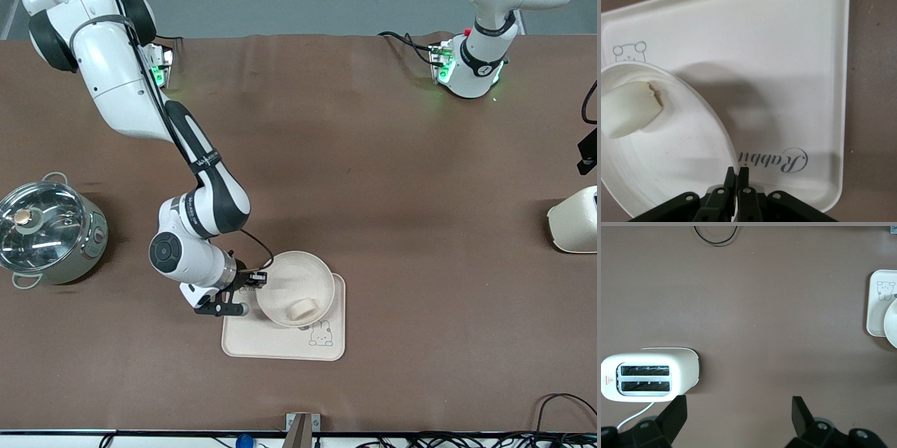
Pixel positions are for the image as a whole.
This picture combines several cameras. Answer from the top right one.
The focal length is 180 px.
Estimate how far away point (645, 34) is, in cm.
21.3
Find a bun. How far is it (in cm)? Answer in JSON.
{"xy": [629, 113], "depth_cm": 15.9}
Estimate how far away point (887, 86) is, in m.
0.14
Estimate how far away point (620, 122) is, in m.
0.16
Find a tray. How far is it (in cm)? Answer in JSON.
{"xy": [786, 92], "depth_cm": 16.8}
